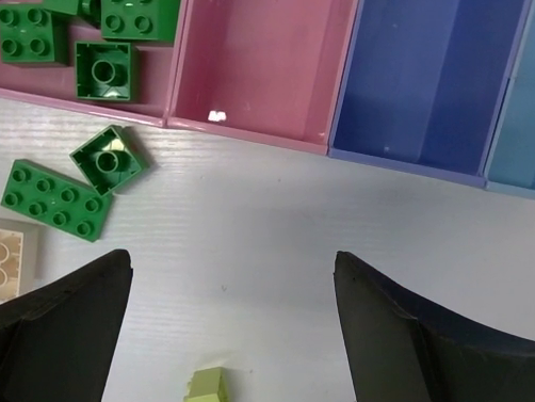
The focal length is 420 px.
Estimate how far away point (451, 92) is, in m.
0.235
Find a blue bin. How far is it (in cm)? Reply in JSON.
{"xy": [430, 61], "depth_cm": 25.1}
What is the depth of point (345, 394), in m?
0.288
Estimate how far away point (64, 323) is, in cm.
9.8
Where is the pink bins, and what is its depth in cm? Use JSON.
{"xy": [259, 61], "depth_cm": 25.2}
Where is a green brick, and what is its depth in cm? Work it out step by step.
Location: (35, 32)
Edge pixels: (33, 3), (33, 64)
Span in pixels = 64 - 3 = 61 px
Real span ≈ 3.2 cm
Distance = focal length * real span / span in pixels = 420 * 3.2 / 61 = 22.0 cm
